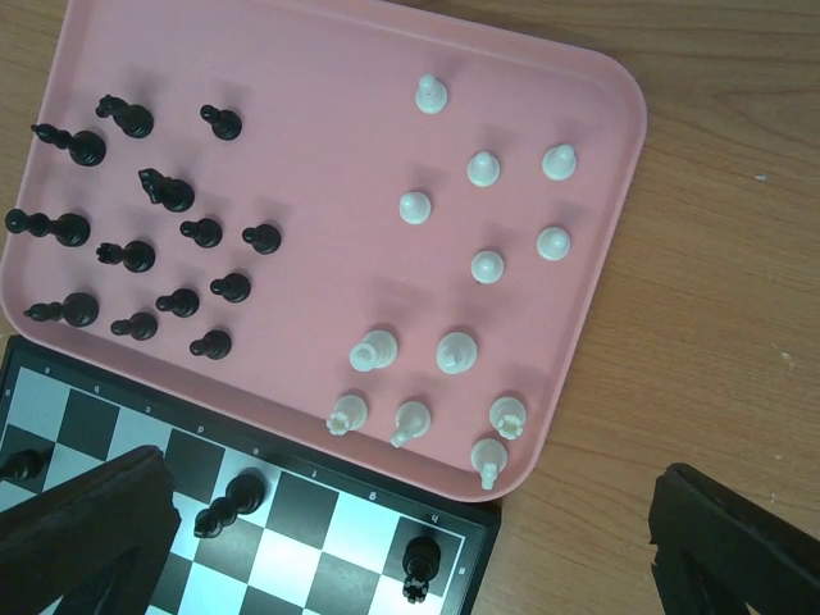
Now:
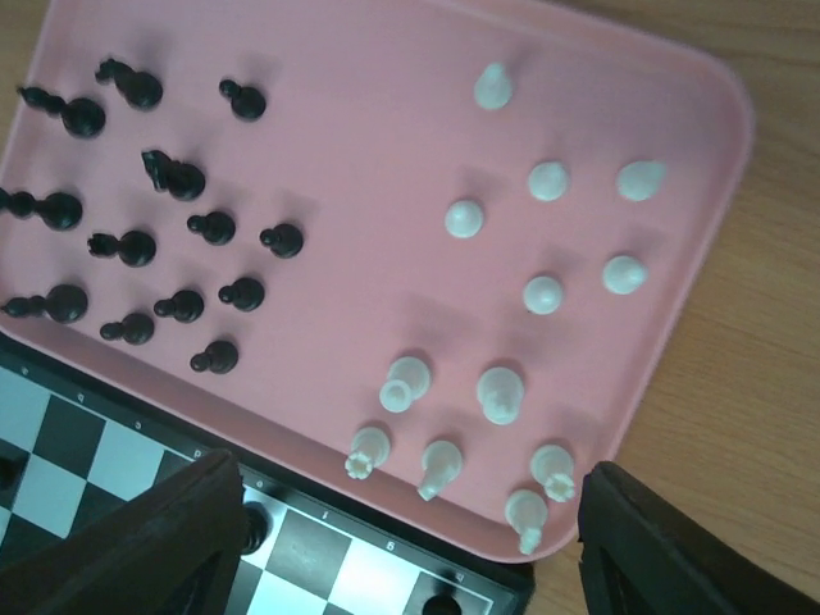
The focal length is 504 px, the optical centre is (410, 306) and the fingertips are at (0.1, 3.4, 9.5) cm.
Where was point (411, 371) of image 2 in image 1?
[381, 342]
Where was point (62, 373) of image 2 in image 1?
[79, 369]
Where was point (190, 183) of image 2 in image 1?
[181, 196]
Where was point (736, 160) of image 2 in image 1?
[637, 140]
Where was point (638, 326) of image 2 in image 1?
[571, 287]
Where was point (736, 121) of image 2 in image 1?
[635, 108]
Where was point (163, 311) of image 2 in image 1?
[164, 306]
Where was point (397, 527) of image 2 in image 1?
[378, 479]
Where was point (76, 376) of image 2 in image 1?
[91, 370]
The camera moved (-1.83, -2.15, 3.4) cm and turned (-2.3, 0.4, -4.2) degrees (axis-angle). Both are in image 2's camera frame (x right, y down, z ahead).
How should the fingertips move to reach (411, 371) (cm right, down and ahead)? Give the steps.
Same point in image 1: (381, 342)
Lens distortion: small
With the camera's turn undone = (381, 342) rotated by (2.3, -0.4, 4.2) degrees = (376, 319)
Shift in y = 319 - 371 = -52 px
Pixels from centre = 319 - 306 = 13 px
Depth = (focal length * move down - pixels from centre * move ahead) / shift = (504 * (-2.15) - 13 * 3.4) / (-52) = (-1083.6 - 44.2) / (-52) = -1127.8 / (-52) = 21.7 cm
Right of the camera = (x - centre x) * depth / focal length = (411 - 410) * 21.7 / 504 = 0.0 cm
Down from the camera = (y - centre y) * depth / focal length = (371 - 306) * 21.7 / 504 = 2.8 cm
From the fingertips = (right, down, depth) - fingertips = (0.0, 2.8, 21.7) - (0.1, 3.4, 9.5) = (-0.1, -0.6, 12.2) cm
If I closed now, would that point be between the fingertips? no
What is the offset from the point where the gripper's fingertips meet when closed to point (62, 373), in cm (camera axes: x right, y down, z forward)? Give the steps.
Same point in image 1: (79, 369)
Lens distortion: small
With the camera's turn undone = (79, 369) rotated by (2.3, -0.4, 4.2) degrees = (72, 324)
Shift in y = 324 - 373 = -49 px
Pixels from centre = 324 - 306 = 18 px
Depth = (focal length * move down - pixels from centre * move ahead) / shift = (504 * (-2.15) - 18 * 3.4) / (-49) = (-1083.6 - 61.2) / (-49) = -1144.8 / (-49) = 23.4 cm
Right of the camera ≈ -16.5 cm
Down from the camera ≈ 3.1 cm
From the fingertips = (right, down, depth) - fingertips = (-16.5, 3.1, 23.4) - (0.1, 3.4, 9.5) = (-16.6, -0.3, 13.9) cm
If I closed now, would that point be between the fingertips? no
